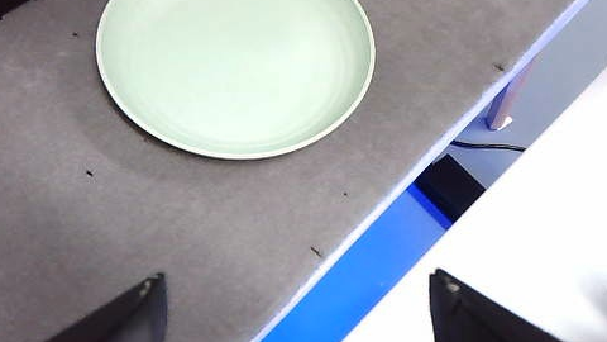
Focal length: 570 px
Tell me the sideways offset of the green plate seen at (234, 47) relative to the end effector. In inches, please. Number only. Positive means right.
-1.9

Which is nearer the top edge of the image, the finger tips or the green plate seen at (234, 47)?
the green plate seen at (234, 47)

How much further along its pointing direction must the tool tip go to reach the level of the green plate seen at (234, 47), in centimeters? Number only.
32.9

